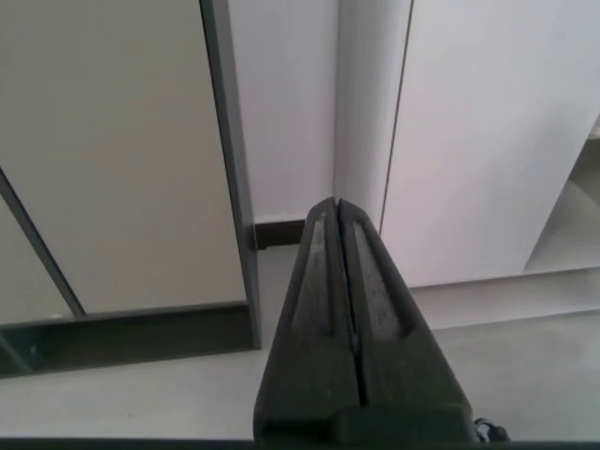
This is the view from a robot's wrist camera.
In terms of distance to the camera, which is greater: pixel (186, 288) or pixel (91, 355)?
A: pixel (186, 288)
B: pixel (91, 355)
-> B
distance from pixel (480, 356) to pixel (395, 46)?
A: 480 mm
B: 238 mm
C: 59 mm
D: 118 mm
-> A
From the camera, how far is pixel (105, 204)?
A: 419 mm
B: 767 mm
C: 229 mm
D: 125 mm
-> A
How far away does pixel (231, 174) sit from the point where this was shot?
A: 245 mm
B: 712 mm
C: 417 mm
-> C
